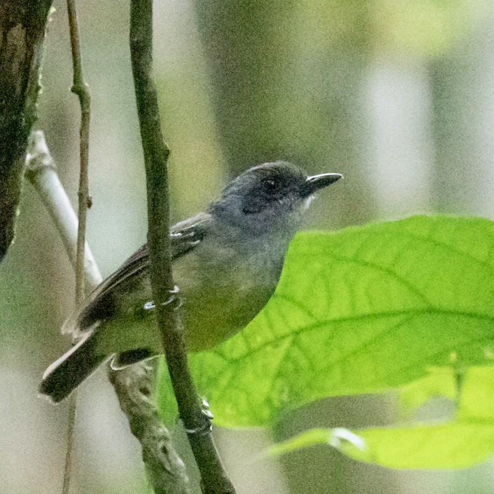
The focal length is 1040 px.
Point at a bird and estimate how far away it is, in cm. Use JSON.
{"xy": [202, 275], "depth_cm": 29.2}
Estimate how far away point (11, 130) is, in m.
0.234
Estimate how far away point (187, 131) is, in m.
0.345
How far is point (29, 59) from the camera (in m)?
0.230
